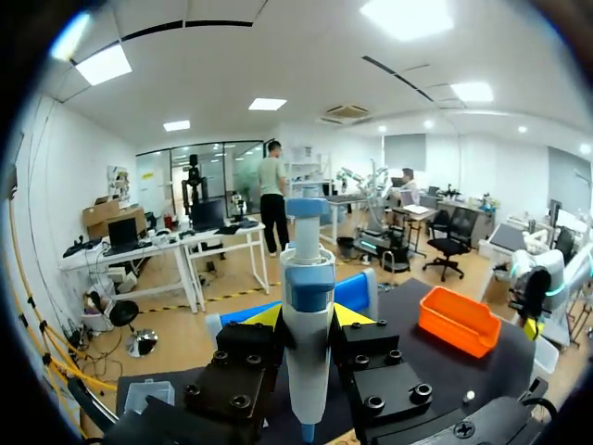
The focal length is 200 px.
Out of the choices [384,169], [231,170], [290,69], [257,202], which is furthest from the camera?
[257,202]

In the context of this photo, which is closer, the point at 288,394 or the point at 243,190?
the point at 288,394

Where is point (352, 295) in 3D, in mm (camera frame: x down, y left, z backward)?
(113, -83, -334)

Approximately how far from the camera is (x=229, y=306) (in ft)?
5.833

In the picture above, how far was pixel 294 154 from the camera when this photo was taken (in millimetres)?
4559

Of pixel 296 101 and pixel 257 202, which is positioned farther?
pixel 257 202

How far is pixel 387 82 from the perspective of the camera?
202.9cm

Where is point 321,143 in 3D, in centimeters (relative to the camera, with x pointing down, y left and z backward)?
(-236.1, -41.9, -484.7)

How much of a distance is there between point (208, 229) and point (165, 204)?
4.145 meters

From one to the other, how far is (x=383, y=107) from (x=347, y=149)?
219.8 centimetres

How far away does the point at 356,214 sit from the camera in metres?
5.400

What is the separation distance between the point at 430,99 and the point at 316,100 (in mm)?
2077

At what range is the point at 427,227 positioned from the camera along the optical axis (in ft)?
12.727

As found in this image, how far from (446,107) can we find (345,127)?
9.276 feet

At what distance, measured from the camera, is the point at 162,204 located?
440.9 cm

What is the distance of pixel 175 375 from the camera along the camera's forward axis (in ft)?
1.077

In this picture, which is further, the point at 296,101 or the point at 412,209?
the point at 296,101

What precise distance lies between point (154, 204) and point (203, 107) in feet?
10.567

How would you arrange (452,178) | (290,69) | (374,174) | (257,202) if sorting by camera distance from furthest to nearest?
(257,202), (452,178), (374,174), (290,69)

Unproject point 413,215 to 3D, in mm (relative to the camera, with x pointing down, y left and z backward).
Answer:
(-205, -1319, -2161)

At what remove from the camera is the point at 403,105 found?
2.831 meters

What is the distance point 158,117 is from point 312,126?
3705 millimetres

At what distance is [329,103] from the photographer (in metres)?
3.169
